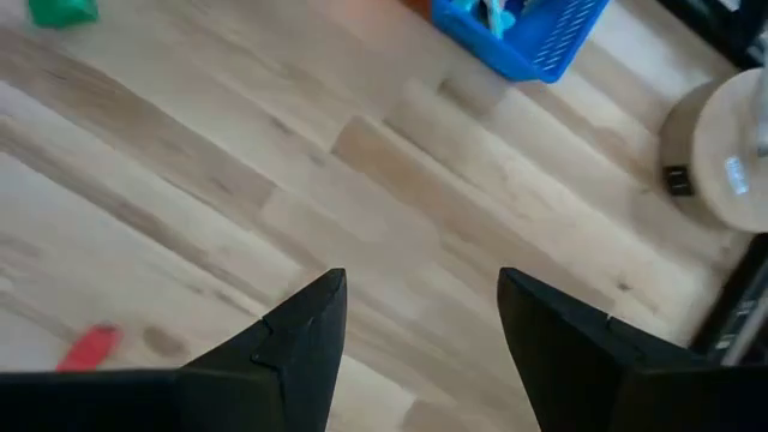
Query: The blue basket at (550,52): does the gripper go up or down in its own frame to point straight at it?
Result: Up.
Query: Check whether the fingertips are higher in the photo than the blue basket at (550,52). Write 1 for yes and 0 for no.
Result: 0.
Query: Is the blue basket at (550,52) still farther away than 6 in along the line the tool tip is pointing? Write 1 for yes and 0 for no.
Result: 1
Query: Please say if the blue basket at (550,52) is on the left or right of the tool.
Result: Right.
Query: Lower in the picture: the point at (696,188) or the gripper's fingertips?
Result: The gripper's fingertips.
